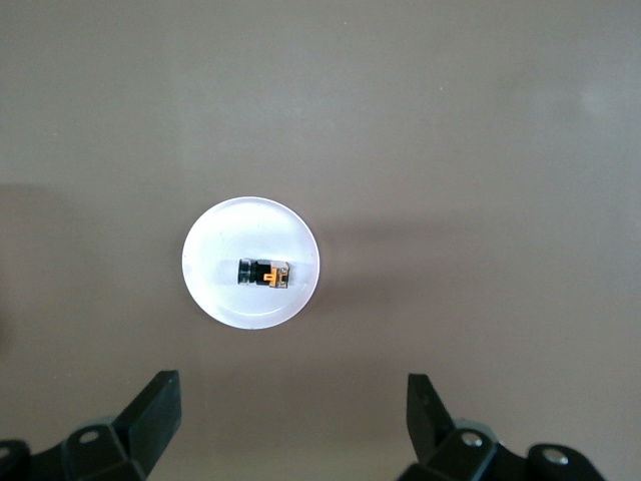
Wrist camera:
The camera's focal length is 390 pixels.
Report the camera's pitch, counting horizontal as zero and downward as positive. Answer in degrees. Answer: 79
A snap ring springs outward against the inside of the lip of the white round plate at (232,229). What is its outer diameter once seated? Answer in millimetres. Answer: 174
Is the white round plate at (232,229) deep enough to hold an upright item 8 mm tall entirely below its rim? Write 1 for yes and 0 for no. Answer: 1
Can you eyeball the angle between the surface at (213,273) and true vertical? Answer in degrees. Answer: 87
